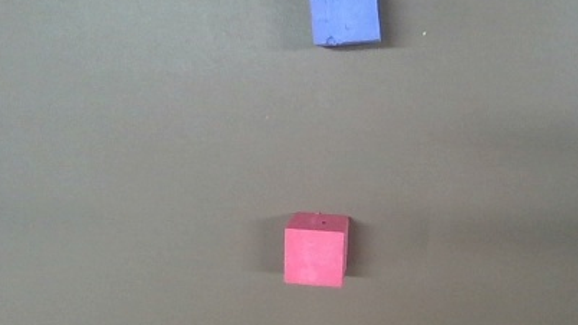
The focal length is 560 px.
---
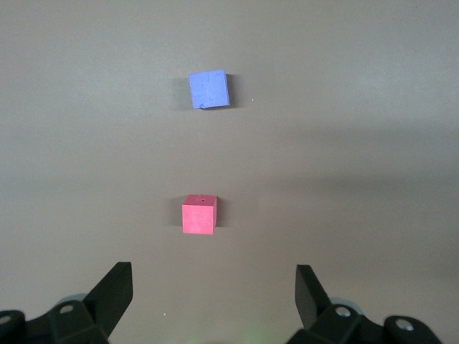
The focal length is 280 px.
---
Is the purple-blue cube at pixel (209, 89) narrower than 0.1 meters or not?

yep

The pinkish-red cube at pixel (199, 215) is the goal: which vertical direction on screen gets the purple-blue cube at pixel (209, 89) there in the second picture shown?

down

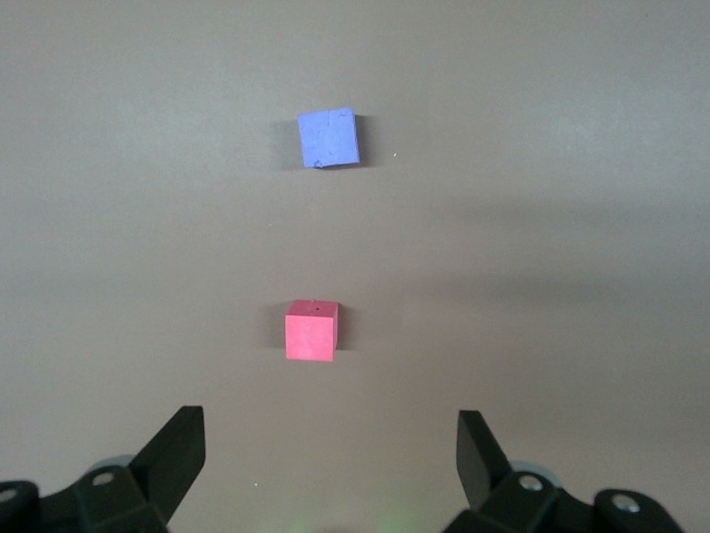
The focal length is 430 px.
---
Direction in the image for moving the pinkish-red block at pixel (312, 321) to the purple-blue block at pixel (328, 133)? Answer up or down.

up

